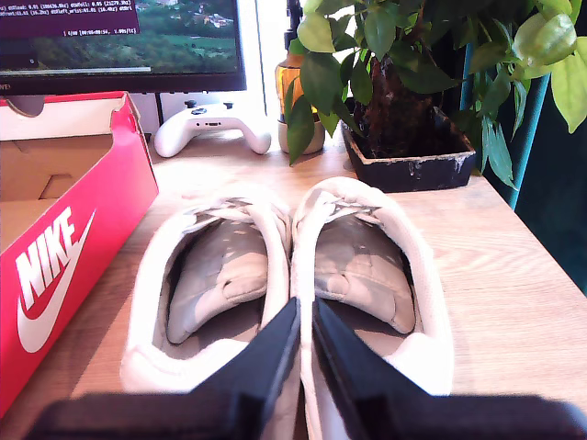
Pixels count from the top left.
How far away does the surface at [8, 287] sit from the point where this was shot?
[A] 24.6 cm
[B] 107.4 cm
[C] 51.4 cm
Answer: A
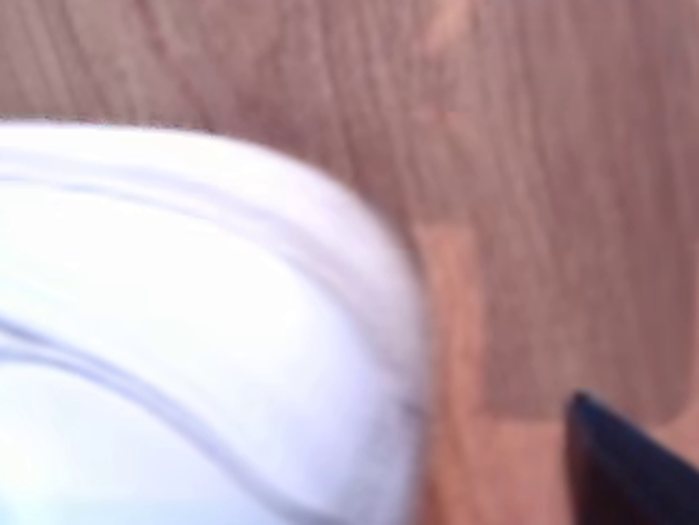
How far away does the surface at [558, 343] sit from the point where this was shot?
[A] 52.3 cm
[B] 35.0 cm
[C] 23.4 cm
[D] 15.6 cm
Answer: D
